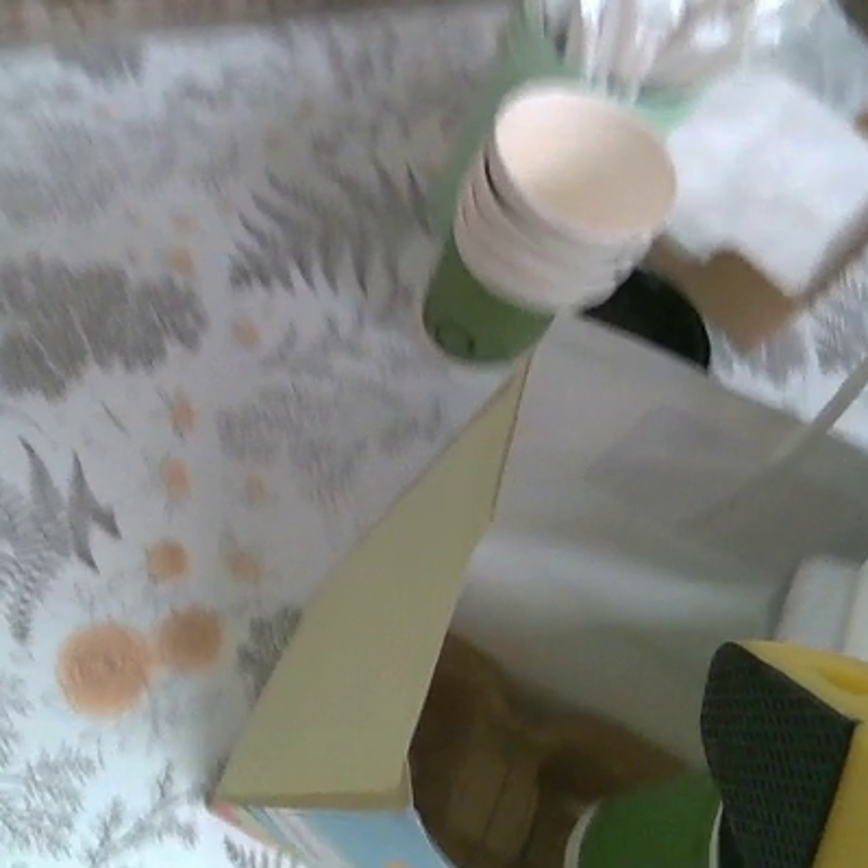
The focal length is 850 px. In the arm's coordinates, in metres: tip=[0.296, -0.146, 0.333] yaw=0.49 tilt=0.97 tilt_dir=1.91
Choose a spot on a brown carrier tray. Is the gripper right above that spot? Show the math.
Brown carrier tray: at (534, 755)
Where the gripper would land: (174, 804)
Error right in the picture ≈ 0.153 m
Error up in the picture ≈ 0.017 m
Picture right, in the arm's axes = (cos(yaw), sin(yaw)) = (cos(0.49), sin(0.49)) = (0.882, 0.471)
Picture up, in the arm's axes = (-sin(yaw), cos(yaw)) = (-0.471, 0.882)
Move = error right × picture right + error up × picture up = 0.153 × (0.882, 0.471) + 0.017 × (-0.471, 0.882) = (0.127, 0.087) m
New position = tip + move = (0.296, -0.146) + (0.127, 0.087) = (0.423, -0.059) m
Length of the move = √(0.127² + 0.087²) = 0.154 m
Lined up (within 0.02 m)? 0.154 ≥ 0.02, so no
